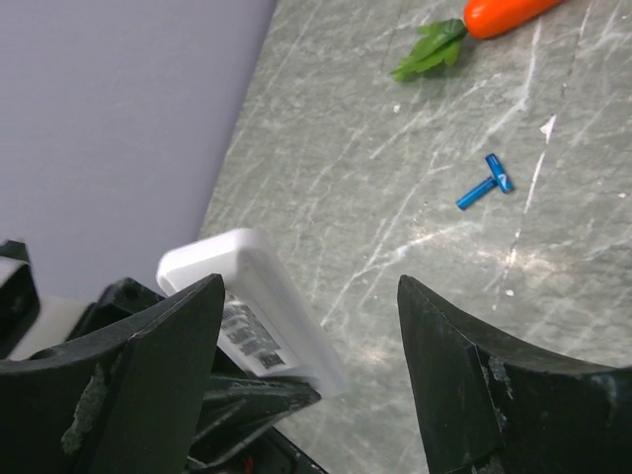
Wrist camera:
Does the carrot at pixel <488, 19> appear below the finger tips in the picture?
No.
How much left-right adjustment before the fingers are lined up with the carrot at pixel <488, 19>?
Should be 17.3 cm right.
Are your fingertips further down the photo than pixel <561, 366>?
No.
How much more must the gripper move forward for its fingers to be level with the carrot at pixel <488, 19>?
Around 34.5 cm to go.
